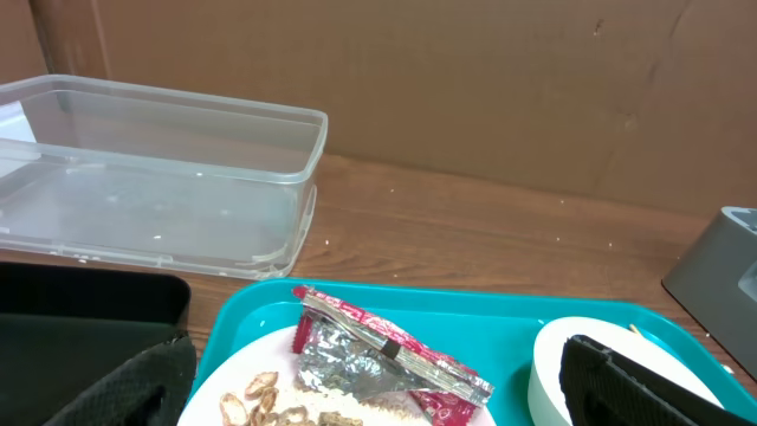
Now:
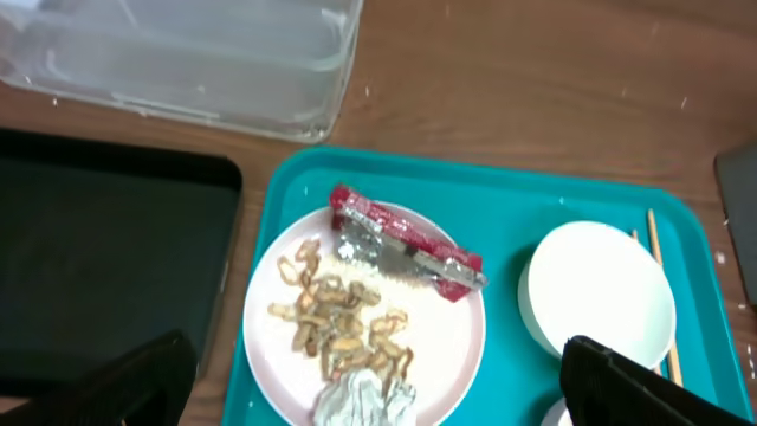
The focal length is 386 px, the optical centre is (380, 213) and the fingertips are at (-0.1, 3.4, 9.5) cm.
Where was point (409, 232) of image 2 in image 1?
[388, 330]
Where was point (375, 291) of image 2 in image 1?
[354, 421]
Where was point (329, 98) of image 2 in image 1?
[292, 224]
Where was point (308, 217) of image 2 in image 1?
[264, 339]
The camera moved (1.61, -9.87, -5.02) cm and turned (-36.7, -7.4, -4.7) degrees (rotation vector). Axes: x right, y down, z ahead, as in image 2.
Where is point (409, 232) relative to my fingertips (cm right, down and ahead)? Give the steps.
In image 1: (388, 330)
Lens distortion: small
Without the rotation = (388, 330) rotated by (36.7, 7.4, 4.7) degrees = (441, 76)
Disparity in y = 76 - 232 = -156 px
Pixels from centre = 76 - 213 = -137 px
Depth = (focal length · move down - pixels from centre · move ahead) / disparity = (386 · (-9.87) - (-137) · (-5.02)) / (-156) = (-3809.82 - 687.74) / (-156) = -4497.56 / (-156) = 28.8 cm
Right of the camera = (x - centre x) · depth / focal length = (409 - 380) · 28.8 / 386 = 2.2 cm
Down from the camera = (y - centre y) · depth / focal length = (232 - 213) · 28.8 / 386 = 1.4 cm
From the fingertips = (right, down, depth) - fingertips = (2.2, 1.4, 28.8) - (-0.1, 3.4, 9.5) = (2.3, -2.0, 19.3) cm
Between the fingers? no
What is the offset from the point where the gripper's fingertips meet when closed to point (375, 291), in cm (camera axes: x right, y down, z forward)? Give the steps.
In image 1: (354, 421)
Lens distortion: small
Without the rotation = (354, 421) rotated by (36.7, 7.4, 4.7) degrees = (400, 155)
Disparity in y = 155 - 291 = -136 px
Pixels from centre = 155 - 213 = -58 px
Depth = (focal length · move down - pixels from centre · move ahead) / disparity = (386 · (-9.87) - (-58) · (-5.02)) / (-136) = (-3809.82 - 291.16) / (-136) = -4100.98 / (-136) = 30.2 cm
Right of the camera = (x - centre x) · depth / focal length = (375 - 380) · 30.2 / 386 = -0.4 cm
Down from the camera = (y - centre y) · depth / focal length = (291 - 213) · 30.2 / 386 = 6.1 cm
From the fingertips = (right, down, depth) - fingertips = (-0.4, 6.1, 30.2) - (-0.1, 3.4, 9.5) = (-0.3, 2.7, 20.7) cm
Between the fingers? no
